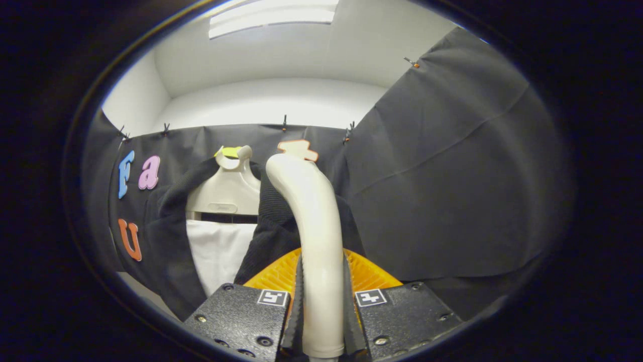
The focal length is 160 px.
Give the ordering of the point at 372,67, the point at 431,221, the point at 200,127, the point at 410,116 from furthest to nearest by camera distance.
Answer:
the point at 372,67 > the point at 200,127 > the point at 410,116 > the point at 431,221

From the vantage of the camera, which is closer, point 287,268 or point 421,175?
point 287,268

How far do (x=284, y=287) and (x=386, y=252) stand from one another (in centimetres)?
47.5

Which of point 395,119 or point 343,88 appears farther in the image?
point 343,88

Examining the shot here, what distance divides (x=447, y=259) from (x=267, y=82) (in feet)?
5.274

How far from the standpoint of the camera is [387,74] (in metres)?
1.039

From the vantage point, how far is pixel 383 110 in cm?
49.8

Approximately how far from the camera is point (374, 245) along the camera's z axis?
51.4cm

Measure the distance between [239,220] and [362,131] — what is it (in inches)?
24.06

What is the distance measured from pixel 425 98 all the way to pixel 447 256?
0.459 metres

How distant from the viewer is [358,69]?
1.016 meters

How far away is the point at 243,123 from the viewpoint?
76.3cm

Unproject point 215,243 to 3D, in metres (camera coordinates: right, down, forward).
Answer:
(-0.143, 0.087, 0.159)

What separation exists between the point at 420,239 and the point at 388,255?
0.145 m

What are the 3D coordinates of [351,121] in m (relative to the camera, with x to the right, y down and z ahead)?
(0.162, -0.449, 0.941)

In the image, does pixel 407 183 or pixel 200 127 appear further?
pixel 200 127

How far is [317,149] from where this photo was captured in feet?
2.624

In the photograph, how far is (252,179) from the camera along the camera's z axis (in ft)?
0.780

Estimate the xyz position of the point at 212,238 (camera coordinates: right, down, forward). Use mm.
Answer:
(-148, 81, 161)

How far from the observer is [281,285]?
0.072m

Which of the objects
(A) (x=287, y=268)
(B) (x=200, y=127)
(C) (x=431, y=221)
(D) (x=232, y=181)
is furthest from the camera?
(B) (x=200, y=127)

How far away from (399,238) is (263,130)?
830 mm

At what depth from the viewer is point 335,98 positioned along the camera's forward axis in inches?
40.63
